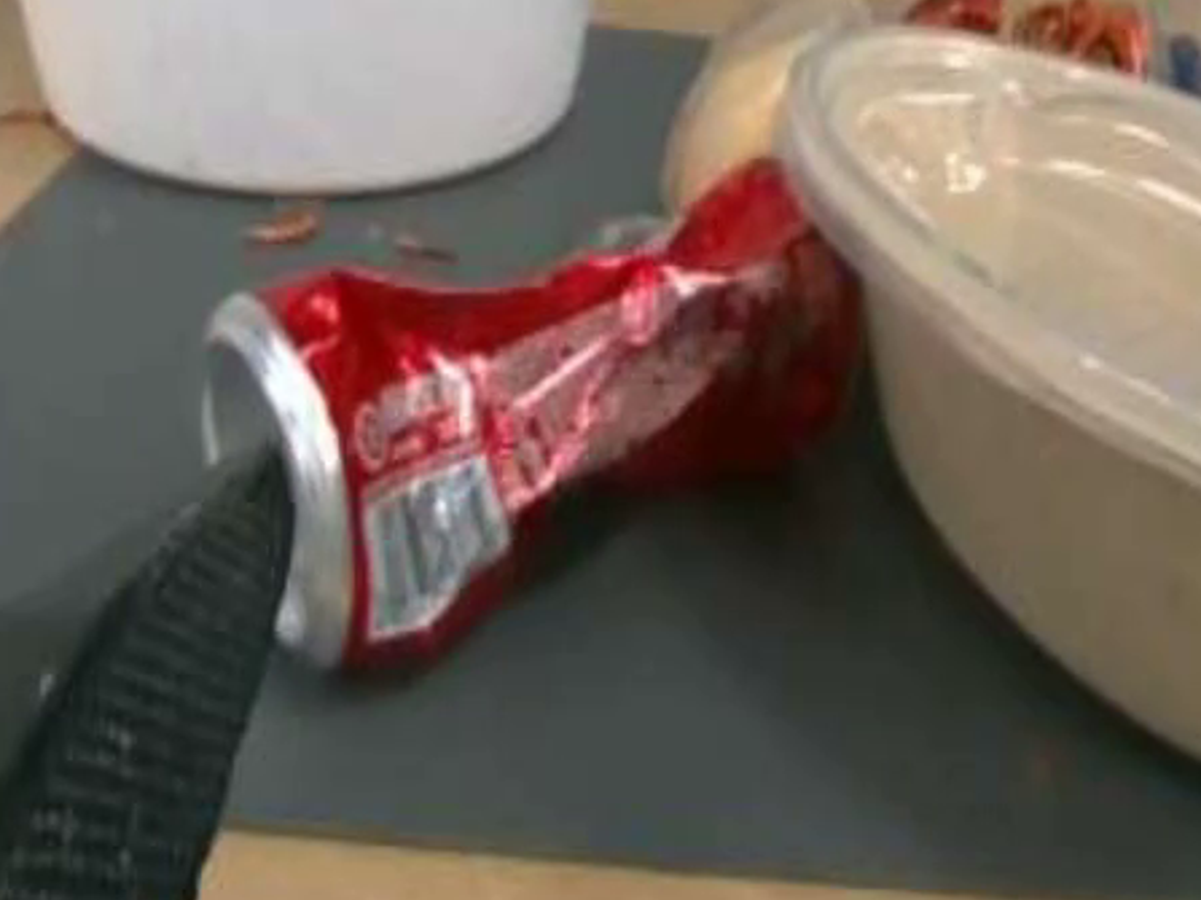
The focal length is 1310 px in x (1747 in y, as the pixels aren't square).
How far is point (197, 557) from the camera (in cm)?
10.2
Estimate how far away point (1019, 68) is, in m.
0.350
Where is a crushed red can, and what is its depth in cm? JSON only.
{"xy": [436, 420], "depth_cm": 24.5}
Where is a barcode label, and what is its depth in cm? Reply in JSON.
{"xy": [436, 527], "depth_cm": 24.2}
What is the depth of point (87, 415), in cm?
31.4
